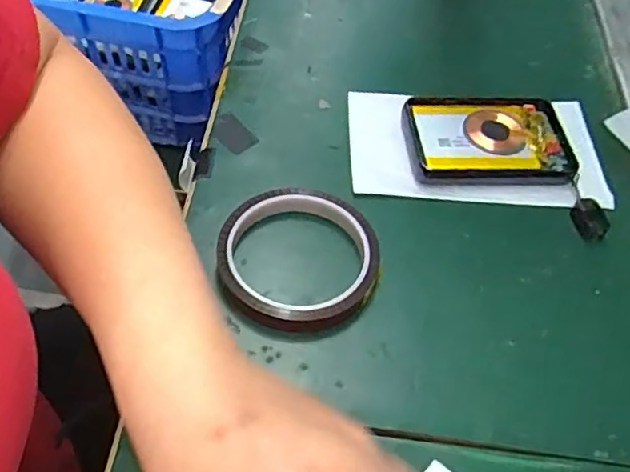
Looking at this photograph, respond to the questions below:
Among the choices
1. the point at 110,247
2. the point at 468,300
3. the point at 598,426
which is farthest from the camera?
the point at 468,300

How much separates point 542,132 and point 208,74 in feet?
1.131

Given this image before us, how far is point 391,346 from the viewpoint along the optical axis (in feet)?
1.078

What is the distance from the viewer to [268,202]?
14.43 inches

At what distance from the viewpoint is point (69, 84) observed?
30.8 centimetres

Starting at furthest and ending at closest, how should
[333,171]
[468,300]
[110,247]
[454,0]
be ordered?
[454,0] > [333,171] > [468,300] > [110,247]

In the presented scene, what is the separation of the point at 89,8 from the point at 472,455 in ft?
1.679

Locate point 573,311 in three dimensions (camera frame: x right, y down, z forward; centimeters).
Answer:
(14.8, 4.3, 35.5)

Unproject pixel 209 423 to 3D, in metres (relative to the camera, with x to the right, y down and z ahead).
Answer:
(-0.036, 0.064, 0.203)

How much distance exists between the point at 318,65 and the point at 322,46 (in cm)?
2.5

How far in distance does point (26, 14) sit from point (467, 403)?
0.291m

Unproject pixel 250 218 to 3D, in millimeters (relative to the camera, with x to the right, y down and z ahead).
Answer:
(-40, -11, 363)

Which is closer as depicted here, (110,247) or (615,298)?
(110,247)

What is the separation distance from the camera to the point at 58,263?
0.273 m

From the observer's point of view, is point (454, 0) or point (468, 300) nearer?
point (468, 300)

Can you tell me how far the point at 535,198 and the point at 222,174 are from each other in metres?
0.205

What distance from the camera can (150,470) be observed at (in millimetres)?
212

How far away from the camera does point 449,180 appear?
397 millimetres

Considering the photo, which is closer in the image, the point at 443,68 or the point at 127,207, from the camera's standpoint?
the point at 127,207

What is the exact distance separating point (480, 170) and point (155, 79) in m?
0.369

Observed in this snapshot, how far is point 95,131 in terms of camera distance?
0.294 metres

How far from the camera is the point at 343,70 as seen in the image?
463 mm

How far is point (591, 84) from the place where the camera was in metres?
0.475
